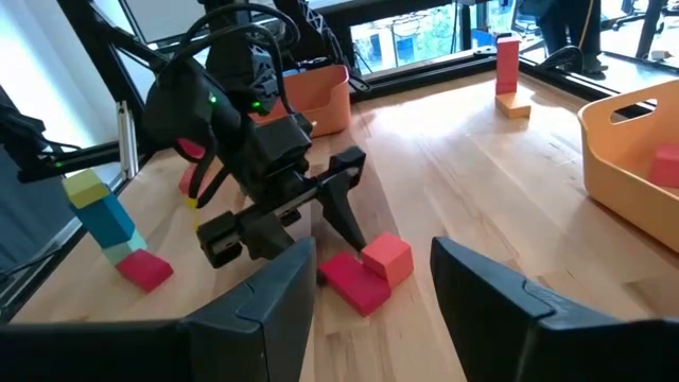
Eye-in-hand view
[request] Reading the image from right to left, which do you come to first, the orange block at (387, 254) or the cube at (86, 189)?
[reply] The orange block
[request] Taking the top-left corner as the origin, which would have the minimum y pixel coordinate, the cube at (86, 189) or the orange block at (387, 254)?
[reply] The cube
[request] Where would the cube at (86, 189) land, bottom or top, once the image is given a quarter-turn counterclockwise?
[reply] Bottom
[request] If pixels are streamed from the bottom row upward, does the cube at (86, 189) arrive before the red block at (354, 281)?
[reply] No
